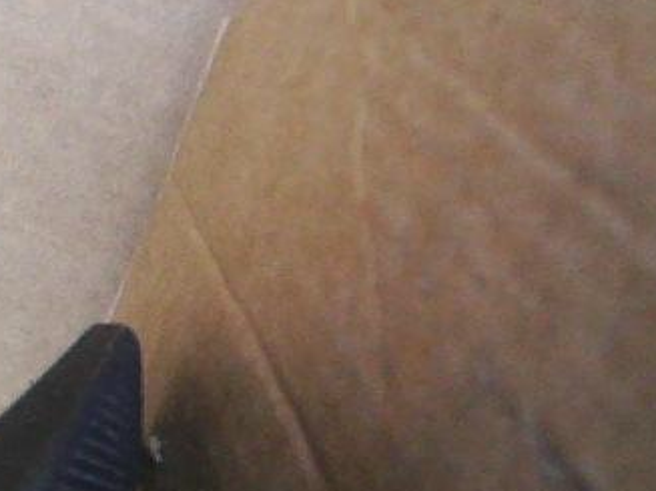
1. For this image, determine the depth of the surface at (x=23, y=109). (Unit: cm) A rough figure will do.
Roughly 16 centimetres.
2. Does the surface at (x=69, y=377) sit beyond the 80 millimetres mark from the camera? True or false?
True.
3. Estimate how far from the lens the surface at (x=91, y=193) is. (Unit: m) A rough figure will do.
Roughly 0.17 metres.
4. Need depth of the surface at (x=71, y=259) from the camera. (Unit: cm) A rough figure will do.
Roughly 17 centimetres.
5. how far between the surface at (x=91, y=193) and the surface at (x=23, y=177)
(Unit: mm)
Roughly 12 millimetres.
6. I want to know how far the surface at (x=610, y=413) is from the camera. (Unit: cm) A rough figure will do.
Roughly 7 centimetres.
